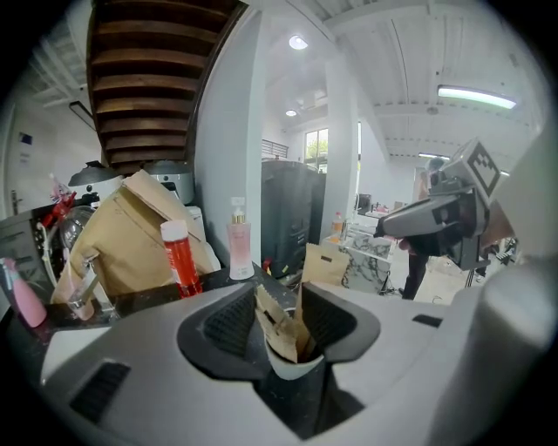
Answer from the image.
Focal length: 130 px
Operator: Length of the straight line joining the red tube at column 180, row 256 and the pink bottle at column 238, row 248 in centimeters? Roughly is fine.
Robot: 16 centimeters.
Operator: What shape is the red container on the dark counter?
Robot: It is a tall, narrow cylinder.
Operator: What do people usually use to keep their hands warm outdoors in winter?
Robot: Gloves or mittens
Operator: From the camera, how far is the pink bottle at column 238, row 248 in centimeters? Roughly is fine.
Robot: 37 centimeters.
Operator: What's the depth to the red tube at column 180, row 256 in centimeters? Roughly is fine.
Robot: 25 centimeters.
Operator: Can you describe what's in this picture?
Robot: A gripper's dark jaws reach toward a pale container with pieces of brown material in it, with bottles and cardboard on a dark counter to the left and a bright white room behind.
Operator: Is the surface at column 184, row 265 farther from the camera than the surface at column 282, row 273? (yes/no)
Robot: No.
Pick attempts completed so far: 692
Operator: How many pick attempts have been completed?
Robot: 692 pick attempts have been completed.
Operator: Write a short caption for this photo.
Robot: A gripper at work beside a cluttered counter in a bright white room.
